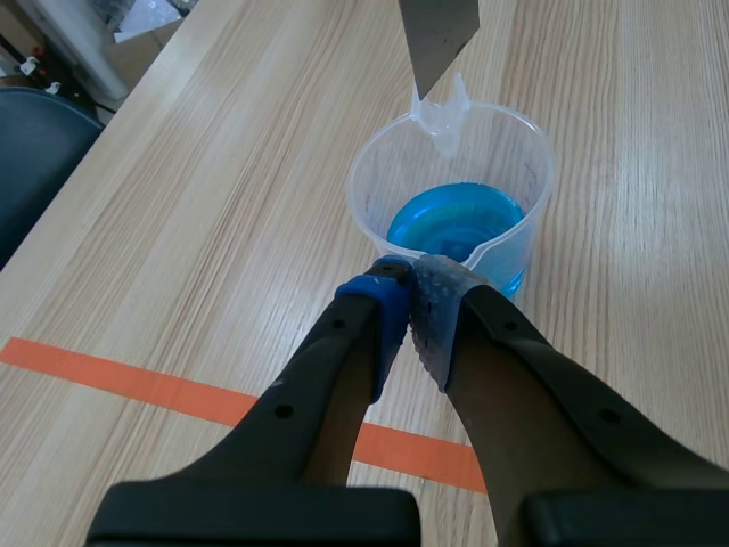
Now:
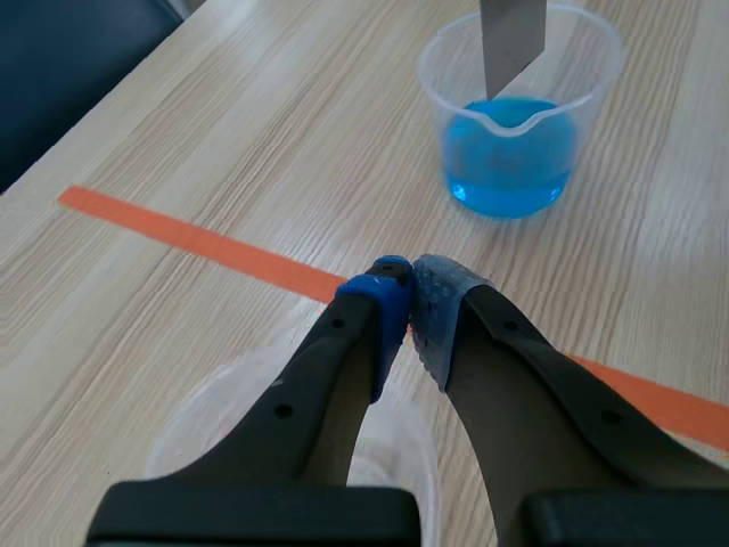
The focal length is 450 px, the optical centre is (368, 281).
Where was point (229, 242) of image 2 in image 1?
[188, 384]
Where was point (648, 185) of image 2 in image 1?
[607, 252]
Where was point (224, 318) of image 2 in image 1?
hidden
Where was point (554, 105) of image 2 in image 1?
[496, 190]
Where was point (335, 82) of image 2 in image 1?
[270, 177]
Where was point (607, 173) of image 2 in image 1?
[564, 245]
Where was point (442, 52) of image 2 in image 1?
[370, 168]
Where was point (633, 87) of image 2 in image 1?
[571, 140]
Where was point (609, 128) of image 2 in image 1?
[556, 191]
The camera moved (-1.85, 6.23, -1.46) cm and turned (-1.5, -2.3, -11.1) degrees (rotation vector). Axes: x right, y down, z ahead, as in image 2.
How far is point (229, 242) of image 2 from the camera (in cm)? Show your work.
In image 1: (188, 384)
Lens distortion: small
Corrected for the turn = (188, 384) rotated by (1.5, 2.3, 11.1) degrees = (194, 336)
Disparity in y = 336 - 242 = 94 px
Pixels from centre = 336 - 281 = 55 px
Depth = (focal length * move down - pixels from centre * move ahead) / disparity = (450 * 6.23 - 55 * (-1.46)) / 94 = (2803.5 - (-80.3)) / 94 = 2883.8 / 94 = 30.7 cm
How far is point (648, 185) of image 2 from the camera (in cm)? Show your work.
In image 1: (607, 252)
Lens distortion: small
Corrected for the turn = (607, 252) rotated by (1.5, 2.3, 11.1) degrees = (633, 289)
Disparity in y = 289 - 185 = 104 px
Pixels from centre = 289 - 281 = 8 px
Depth = (focal length * move down - pixels from centre * move ahead) / disparity = (450 * 6.23 - 8 * (-1.46)) / 104 = (2803.5 - (-11.68)) / 104 = 2815.18 / 104 = 27.1 cm
